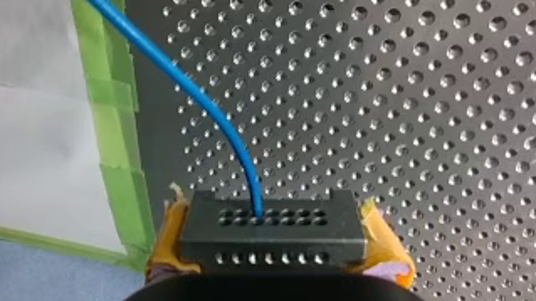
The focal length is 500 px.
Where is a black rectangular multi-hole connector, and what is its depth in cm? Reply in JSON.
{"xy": [304, 237], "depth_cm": 12.0}
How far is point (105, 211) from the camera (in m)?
0.509
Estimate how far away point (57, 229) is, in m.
0.555
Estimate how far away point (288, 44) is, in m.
0.341
